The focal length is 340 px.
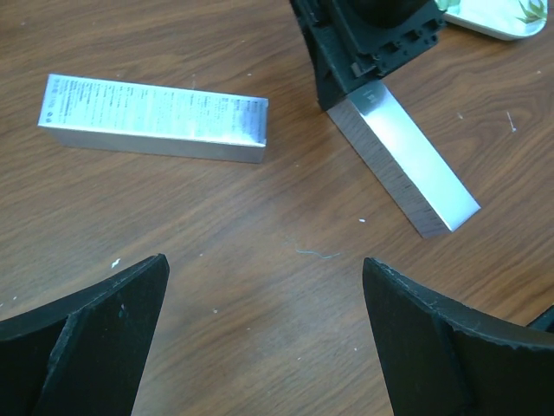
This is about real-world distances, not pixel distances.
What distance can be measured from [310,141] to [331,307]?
152mm

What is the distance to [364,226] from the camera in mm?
310

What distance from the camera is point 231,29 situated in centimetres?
33.1

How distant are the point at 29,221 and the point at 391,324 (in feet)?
0.927

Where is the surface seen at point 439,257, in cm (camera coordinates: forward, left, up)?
(31.5, -14.7, -4.4)

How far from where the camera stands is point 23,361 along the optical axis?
0.066 meters

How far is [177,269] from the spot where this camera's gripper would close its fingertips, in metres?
0.150

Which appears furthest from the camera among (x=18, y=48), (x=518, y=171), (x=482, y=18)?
(x=482, y=18)

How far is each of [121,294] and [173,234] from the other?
0.178m

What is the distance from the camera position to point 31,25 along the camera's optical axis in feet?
0.980

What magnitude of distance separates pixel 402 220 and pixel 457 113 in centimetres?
13.9

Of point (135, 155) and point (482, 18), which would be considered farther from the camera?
point (482, 18)

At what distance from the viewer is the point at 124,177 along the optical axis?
11.16 inches

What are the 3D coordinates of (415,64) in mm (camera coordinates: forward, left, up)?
(360, -142, 157)

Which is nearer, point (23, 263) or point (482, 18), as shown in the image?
point (23, 263)

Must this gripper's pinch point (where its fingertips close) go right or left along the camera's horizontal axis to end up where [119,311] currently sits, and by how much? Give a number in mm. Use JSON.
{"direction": "left", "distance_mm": 43}

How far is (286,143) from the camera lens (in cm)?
31.5

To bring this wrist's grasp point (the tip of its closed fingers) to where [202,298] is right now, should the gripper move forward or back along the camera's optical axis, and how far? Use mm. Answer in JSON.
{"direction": "forward", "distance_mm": 125}

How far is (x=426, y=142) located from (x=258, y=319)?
20.6 cm

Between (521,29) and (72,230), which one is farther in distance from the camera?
(521,29)

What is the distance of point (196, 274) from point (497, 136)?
0.338 m

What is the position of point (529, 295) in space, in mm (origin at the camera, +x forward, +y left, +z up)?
(323, -239, -82)

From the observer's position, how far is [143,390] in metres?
0.251

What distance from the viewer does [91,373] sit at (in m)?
0.089

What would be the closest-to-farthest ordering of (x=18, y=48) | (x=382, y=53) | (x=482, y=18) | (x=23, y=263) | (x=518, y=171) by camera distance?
(x=382, y=53)
(x=23, y=263)
(x=18, y=48)
(x=518, y=171)
(x=482, y=18)

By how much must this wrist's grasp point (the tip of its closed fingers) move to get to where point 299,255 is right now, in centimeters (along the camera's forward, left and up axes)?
(14.6, -2.3, -1.4)

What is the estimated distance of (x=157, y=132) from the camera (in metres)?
0.258
